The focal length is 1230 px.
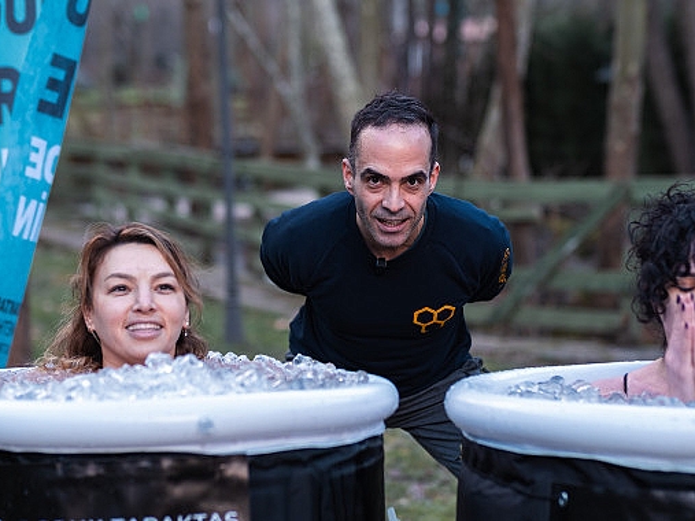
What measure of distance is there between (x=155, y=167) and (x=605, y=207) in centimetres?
1085

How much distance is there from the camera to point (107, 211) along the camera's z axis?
17.9 m

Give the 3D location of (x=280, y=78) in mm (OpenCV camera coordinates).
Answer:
(-981, -2655, 17925)

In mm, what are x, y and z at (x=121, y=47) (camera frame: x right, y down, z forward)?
(-6968, -6568, 37872)

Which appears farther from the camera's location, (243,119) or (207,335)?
(243,119)

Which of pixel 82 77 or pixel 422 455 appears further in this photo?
pixel 82 77

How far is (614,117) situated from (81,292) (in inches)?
302

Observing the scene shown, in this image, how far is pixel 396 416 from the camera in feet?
13.3

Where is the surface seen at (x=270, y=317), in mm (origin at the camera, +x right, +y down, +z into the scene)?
(-683, 506, 10911)

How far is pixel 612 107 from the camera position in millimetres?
10323

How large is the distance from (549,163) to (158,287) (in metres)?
15.0

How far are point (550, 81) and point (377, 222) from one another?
1515cm

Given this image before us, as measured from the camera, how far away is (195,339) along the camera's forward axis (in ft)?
11.0

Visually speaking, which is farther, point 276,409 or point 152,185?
point 152,185

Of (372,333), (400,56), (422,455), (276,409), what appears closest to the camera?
(276,409)

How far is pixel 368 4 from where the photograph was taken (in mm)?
12772

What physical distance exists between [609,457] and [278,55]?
21339 mm

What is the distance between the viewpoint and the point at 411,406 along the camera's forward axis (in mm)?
4001

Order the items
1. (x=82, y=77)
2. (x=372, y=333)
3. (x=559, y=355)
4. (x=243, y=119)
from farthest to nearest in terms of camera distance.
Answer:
(x=82, y=77) > (x=243, y=119) > (x=559, y=355) > (x=372, y=333)

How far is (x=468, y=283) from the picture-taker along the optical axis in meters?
3.83

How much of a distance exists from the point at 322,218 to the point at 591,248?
426 inches

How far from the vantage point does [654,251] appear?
2.87m

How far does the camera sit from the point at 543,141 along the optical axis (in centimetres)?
1819
